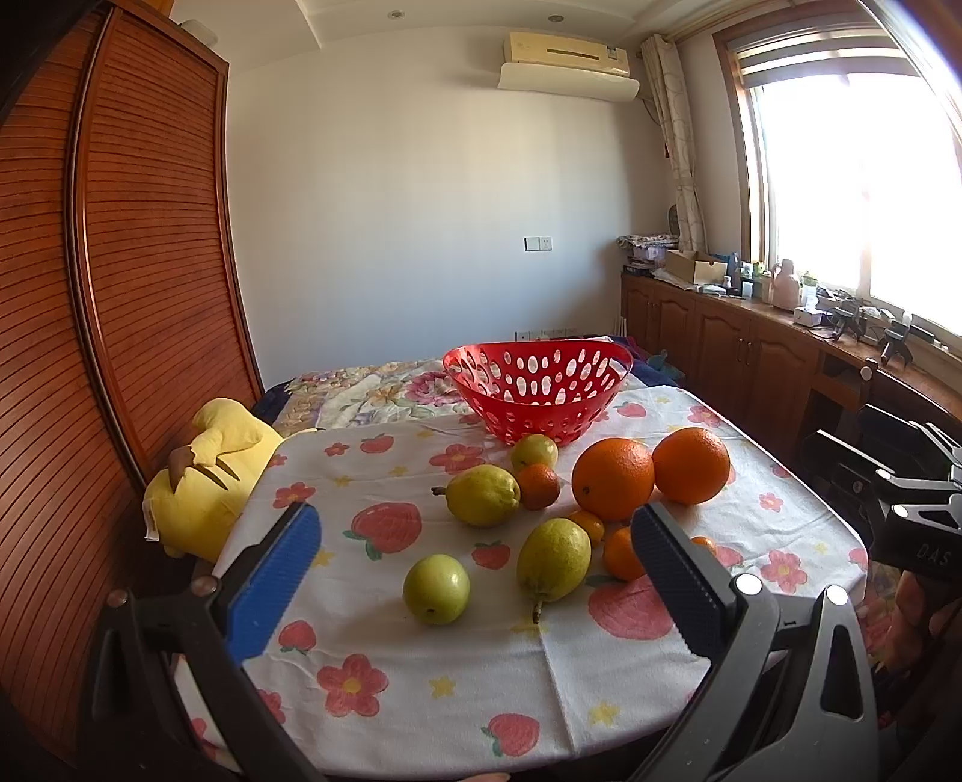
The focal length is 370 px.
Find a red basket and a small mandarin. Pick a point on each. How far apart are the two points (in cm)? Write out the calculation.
Red basket: pixel (537, 385), depth ~ 58.2 cm
Small mandarin: pixel (539, 486), depth ~ 34.9 cm
Difference in the image plane ~ 11.1 cm
Depth difference = 58.2 - 34.9 = 23.3 cm
Total distance = sqrt(difference in the image plane**2 + depth difference**2) = sqrt(11.1**2 + 23.3**2) = 25.8 cm
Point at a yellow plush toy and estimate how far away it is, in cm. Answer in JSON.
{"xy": [208, 476], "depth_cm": 52.2}
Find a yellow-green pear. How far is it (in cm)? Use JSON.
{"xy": [554, 560], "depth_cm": 24.6}
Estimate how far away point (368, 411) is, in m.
1.190
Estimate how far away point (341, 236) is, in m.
1.921
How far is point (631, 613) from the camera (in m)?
0.239
